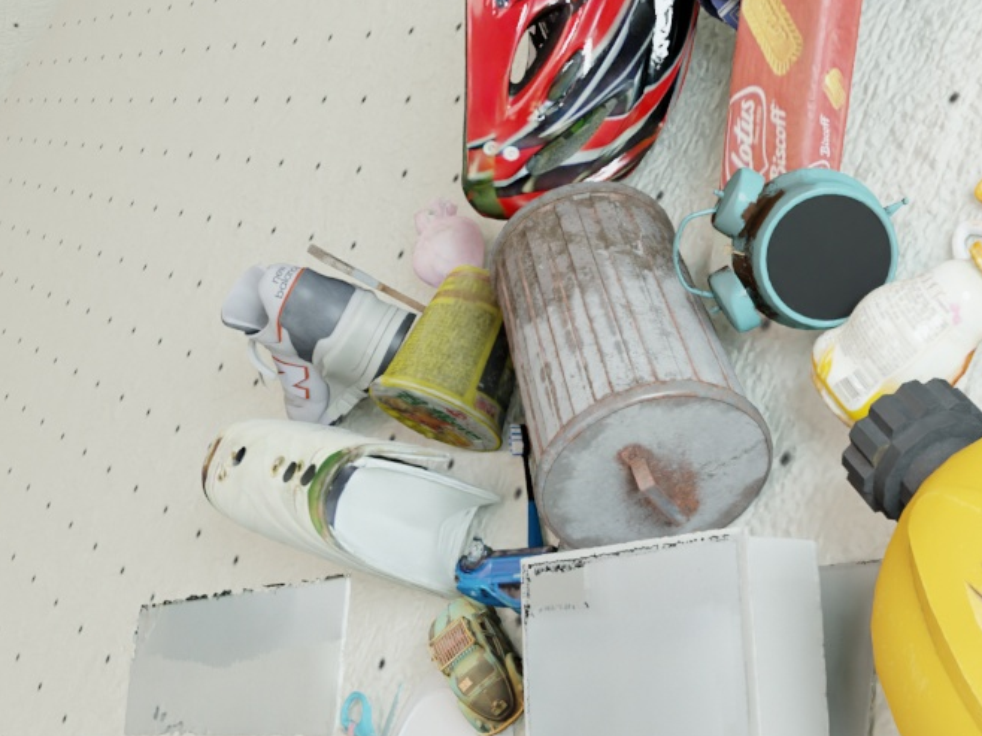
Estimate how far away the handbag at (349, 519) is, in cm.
96.1
